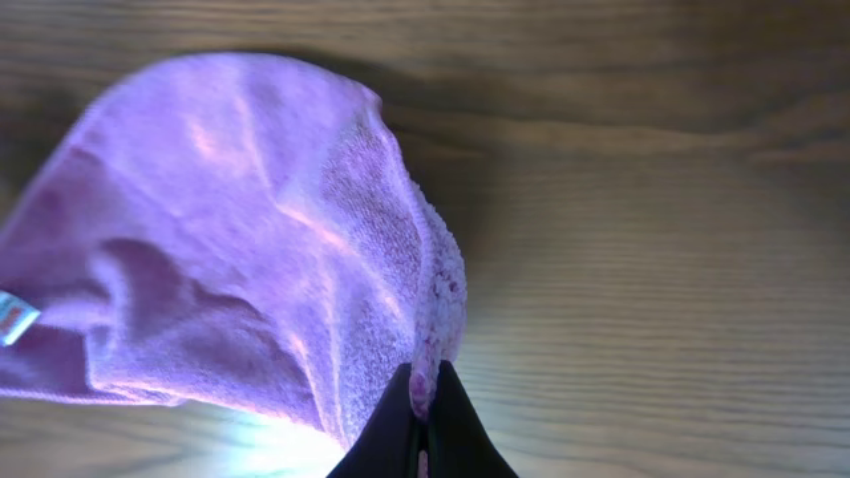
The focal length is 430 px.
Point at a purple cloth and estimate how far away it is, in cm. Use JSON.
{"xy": [231, 254], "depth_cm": 24.4}
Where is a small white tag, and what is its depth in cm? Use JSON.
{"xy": [24, 311], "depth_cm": 24.1}
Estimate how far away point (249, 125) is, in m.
0.234
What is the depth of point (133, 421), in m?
0.266
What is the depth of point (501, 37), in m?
0.239
